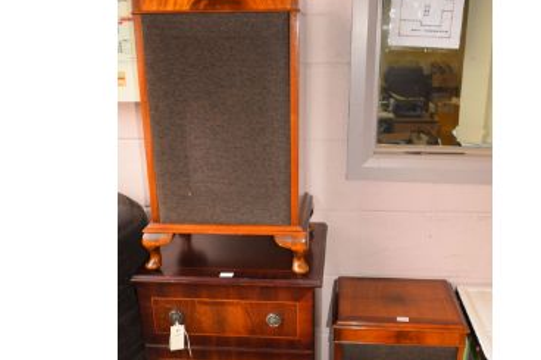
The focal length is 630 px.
[INFO] object width the grey speaker grille cloth seen at 219,116: 1.1 feet
[INFO] the grey speaker grille cloth seen at 219,116 end-to-end length: 1.7 feet
[INFO] length estimate for the wooden moulding trim seen at 294,115: 1.7 feet
